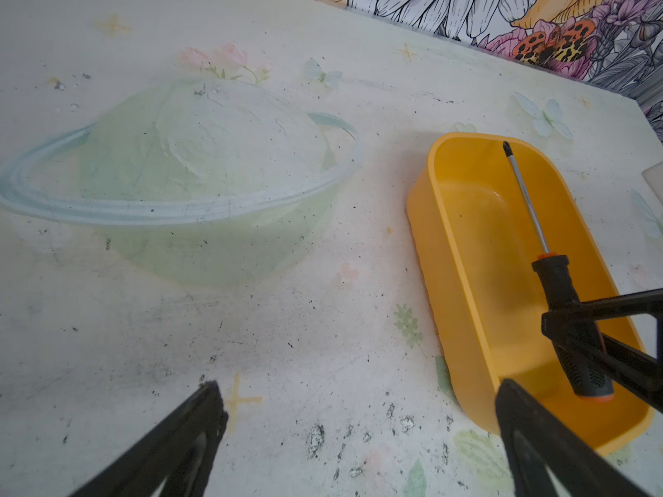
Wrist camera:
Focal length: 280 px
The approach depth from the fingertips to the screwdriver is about 6.5cm.
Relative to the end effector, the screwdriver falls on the right.
